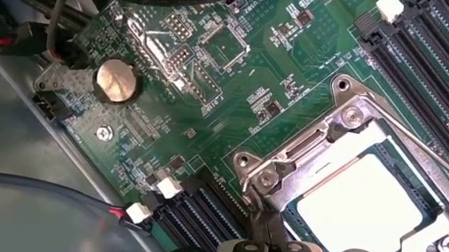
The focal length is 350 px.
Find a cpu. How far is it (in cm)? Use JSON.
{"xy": [366, 200], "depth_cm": 14.9}
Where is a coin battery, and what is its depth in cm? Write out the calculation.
Position in the image: (116, 80)
Endpoints: (117, 59), (117, 103)
Apparent span = 103 - 59 = 44 px
Actual span ~ 2.0 cm
Distance from the camera = focal length * actual span / apparent span = 350 * 2.0 / 44 = 15.9 cm
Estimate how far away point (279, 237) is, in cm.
12.7
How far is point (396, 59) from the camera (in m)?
0.14
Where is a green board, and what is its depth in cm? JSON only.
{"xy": [266, 63], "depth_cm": 15.4}
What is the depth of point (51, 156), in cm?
16.2
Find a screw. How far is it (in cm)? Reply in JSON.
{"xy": [268, 176], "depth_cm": 15.7}
